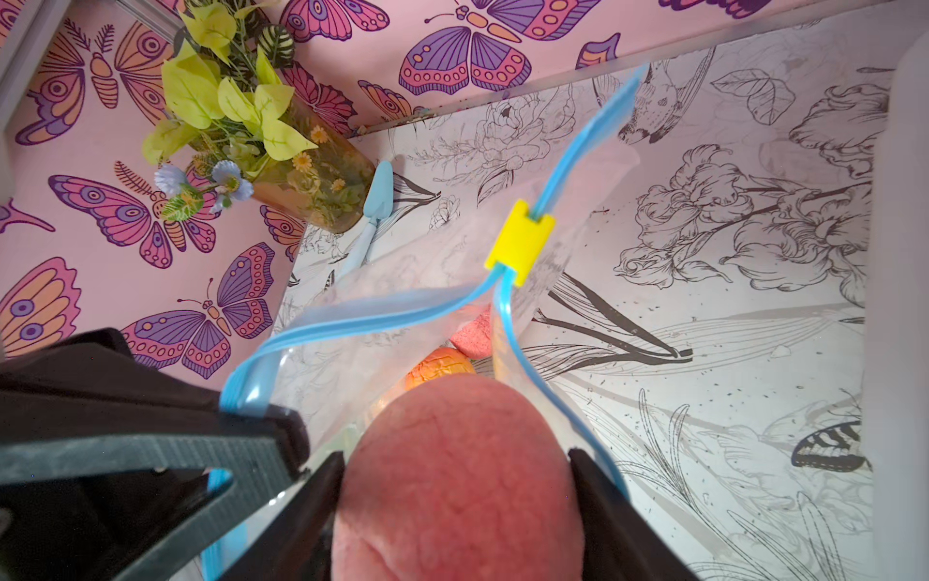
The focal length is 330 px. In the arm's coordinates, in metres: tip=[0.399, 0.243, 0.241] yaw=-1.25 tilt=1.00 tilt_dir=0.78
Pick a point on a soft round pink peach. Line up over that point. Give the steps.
Soft round pink peach: pixel (459, 503)
Spot straight below the gripper: (458, 471)
Error right in the image: about 0.018 m
Error up in the image: about -0.002 m
Image right, in the arm's axes = (cos(yaw), sin(yaw)) = (cos(-1.25), sin(-1.25)) = (0.315, -0.949)
Image up, in the arm's axes = (-sin(yaw), cos(yaw)) = (0.949, 0.315)
Move = error right * image right + error up * image up = 0.018 * (0.315, -0.949) + (-0.002) * (0.949, 0.315) = (0.004, -0.018) m
Goal = tip + move = (0.399, 0.243) + (0.004, -0.018) = (0.403, 0.225) m
Length of the move = sqrt(0.004^2 + (-0.018)^2) = 0.018 m
Lined up before moving (within 0.02 m)? 0.018 < 0.02, so yes
